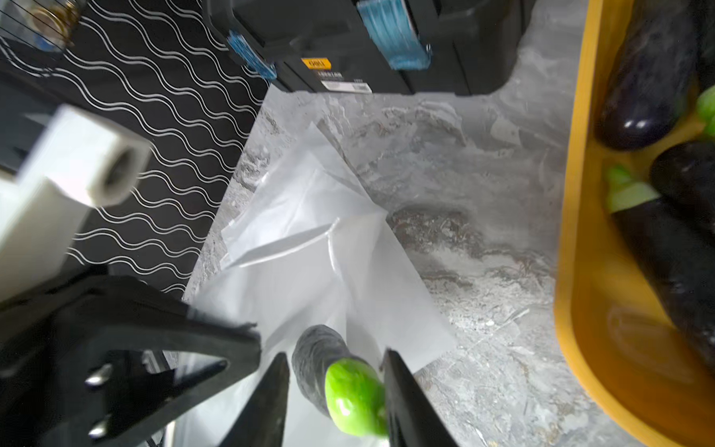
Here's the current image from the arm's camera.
Relative to the camera, pixel (244, 419) sits at a depth of 0.065 m.
The straight-line distance between pixel (25, 310) and the eggplant at (355, 394) is 0.126 m.
Ranking the eggplant at (355, 394) and pixel (237, 120) by depth, the farther comes out as pixel (237, 120).
In this image, the depth of pixel (25, 310) is roughly 0.092 m.
Pixel (39, 179) and pixel (464, 271) sit about 0.277 m from each other.
As the crow flies, pixel (101, 148) to pixel (237, 120) is 0.549 m.
The distance from the camera to pixel (101, 148) is 0.094 m.
Going straight from pixel (244, 419) to pixel (643, 436) covers 0.174 m.
